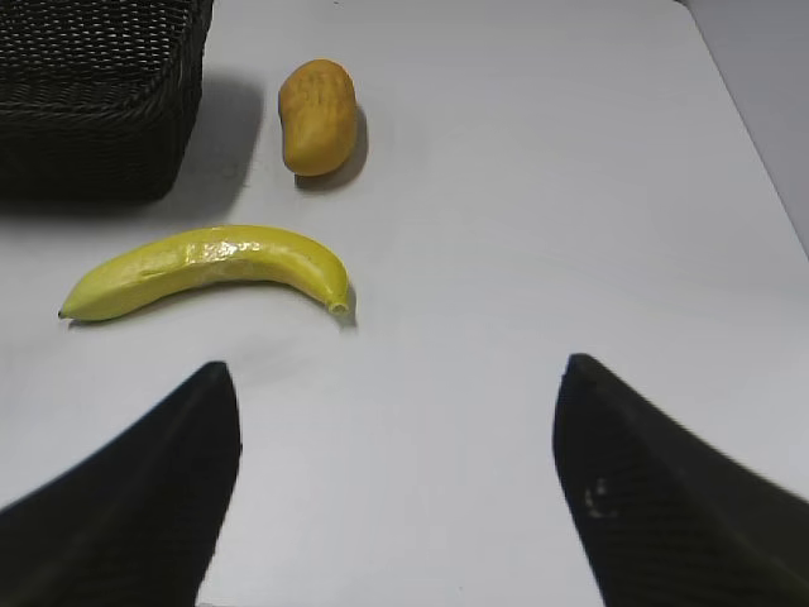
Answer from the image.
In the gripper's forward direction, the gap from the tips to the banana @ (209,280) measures 28.1 cm.
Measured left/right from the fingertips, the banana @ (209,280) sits 12.3 cm to the left.
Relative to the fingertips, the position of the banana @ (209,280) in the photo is higher.
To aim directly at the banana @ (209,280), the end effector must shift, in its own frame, down.
